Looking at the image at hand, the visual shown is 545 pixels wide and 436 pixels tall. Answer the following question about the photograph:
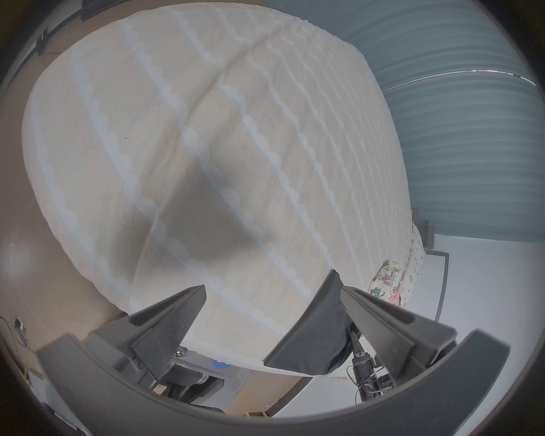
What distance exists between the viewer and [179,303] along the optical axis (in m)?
0.064

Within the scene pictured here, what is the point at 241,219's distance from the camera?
0.537 feet

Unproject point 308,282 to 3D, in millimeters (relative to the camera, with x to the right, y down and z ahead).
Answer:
(63, 110, 236)

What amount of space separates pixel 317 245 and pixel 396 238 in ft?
2.300

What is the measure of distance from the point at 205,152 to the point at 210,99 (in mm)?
67

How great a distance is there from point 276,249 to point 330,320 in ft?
0.772

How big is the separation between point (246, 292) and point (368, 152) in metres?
0.479

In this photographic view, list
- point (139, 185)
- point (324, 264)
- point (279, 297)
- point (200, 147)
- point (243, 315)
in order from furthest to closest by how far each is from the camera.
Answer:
point (324, 264) > point (279, 297) > point (243, 315) > point (200, 147) > point (139, 185)

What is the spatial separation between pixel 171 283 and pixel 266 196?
0.473ft

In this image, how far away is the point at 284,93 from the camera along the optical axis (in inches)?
7.44

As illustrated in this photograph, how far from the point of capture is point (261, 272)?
183mm

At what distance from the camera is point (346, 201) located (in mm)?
292

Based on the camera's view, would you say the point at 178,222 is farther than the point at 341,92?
No

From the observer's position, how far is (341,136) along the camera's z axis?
27.8 cm

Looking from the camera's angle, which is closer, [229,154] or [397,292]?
[229,154]

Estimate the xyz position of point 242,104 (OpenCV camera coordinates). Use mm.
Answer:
(-35, -141, 153)

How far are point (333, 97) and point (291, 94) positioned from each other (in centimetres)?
15.9

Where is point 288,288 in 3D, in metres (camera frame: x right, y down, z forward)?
(0.027, 0.108, 0.211)

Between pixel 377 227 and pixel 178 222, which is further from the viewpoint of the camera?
pixel 377 227

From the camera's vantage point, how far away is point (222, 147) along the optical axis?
5.74 inches

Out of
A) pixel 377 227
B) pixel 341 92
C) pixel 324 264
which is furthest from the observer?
pixel 377 227

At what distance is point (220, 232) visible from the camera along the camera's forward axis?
0.495ft

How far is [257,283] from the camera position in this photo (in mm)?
180
